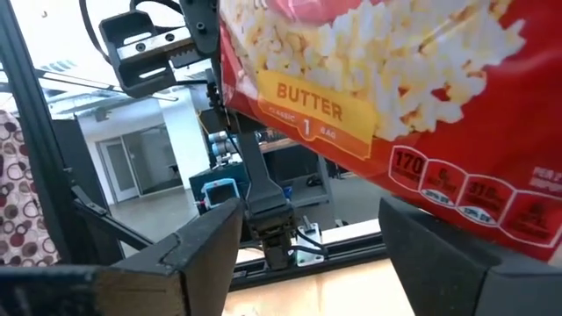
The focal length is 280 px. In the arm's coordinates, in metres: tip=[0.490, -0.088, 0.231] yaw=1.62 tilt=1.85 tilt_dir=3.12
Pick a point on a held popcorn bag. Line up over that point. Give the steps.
Held popcorn bag: at (369, 114)
Going straight down, the gripper lands at: (309, 207)
Offset right in the picture ≈ 0.023 m
Offset up in the picture ≈ -0.022 m (measured in the arm's xy plane; from this camera angle, the point appears above the landing spot)
Picture right, in the arm's axes = (cos(yaw), sin(yaw)) = (cos(1.62), sin(1.62)) = (-0.049, 0.999)
Picture up, in the arm's axes = (-sin(yaw), cos(yaw)) = (-0.999, -0.049)
Move = offset right × picture right + offset up × picture up = 0.023 × (-0.049, 0.999) + (-0.022) × (-0.999, -0.049) = (0.021, 0.024) m
New position = tip + move = (0.490, -0.088) + (0.021, 0.024) = (0.511, -0.064) m
Length of the move = √(0.021² + 0.024²) = 0.032 m
Lined up before the move (within 0.02 m)? 0.032 ≥ 0.02, so no
